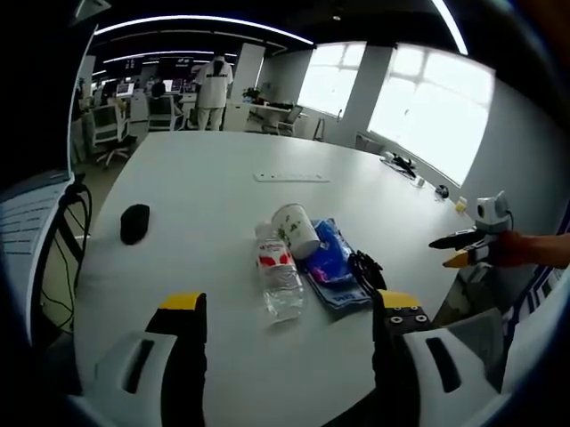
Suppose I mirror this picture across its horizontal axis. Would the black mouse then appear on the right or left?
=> Left
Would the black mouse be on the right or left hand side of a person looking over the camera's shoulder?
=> Left
